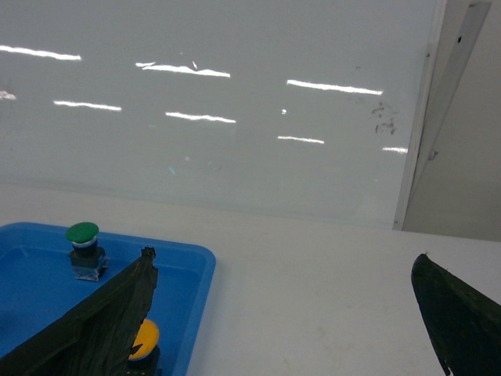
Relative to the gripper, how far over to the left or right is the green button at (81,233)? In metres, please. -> left by 0.232 metres
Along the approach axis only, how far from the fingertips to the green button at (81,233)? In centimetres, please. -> 23.8 centimetres
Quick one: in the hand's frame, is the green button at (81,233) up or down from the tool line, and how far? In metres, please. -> down by 0.166 metres
